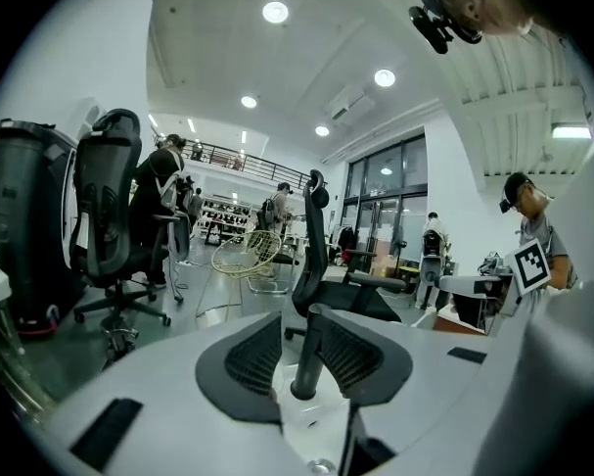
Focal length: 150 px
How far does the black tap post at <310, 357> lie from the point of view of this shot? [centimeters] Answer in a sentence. The camera sees the black tap post at <310, 357> at a depth of 18.2 centimeters.
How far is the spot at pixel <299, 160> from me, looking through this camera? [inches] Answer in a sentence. From the viewpoint of this photo, the spot at pixel <299, 160> is 231.5 inches away.
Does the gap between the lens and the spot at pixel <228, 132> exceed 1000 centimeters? No.
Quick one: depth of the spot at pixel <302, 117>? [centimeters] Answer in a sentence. The z-distance from the camera to the spot at pixel <302, 117> is 453.2 centimeters.
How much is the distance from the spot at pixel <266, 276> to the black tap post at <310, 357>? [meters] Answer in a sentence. In the real scene, the spot at pixel <266, 276> and the black tap post at <310, 357> are separated by 2.197 meters, point to point.
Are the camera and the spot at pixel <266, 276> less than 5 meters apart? Yes.
